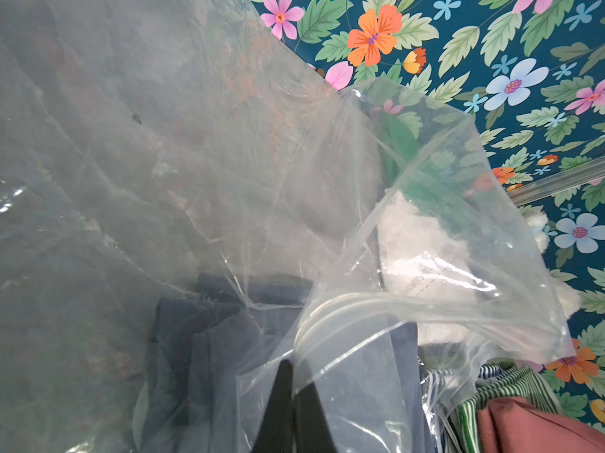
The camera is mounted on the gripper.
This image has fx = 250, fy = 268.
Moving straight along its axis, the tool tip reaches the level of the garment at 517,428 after 73 millimetres.
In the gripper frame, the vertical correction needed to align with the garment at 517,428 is 186 millimetres down.
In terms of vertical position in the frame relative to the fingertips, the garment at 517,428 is further down.
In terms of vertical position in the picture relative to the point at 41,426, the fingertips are further up.
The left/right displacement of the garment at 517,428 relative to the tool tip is 212 millimetres right.
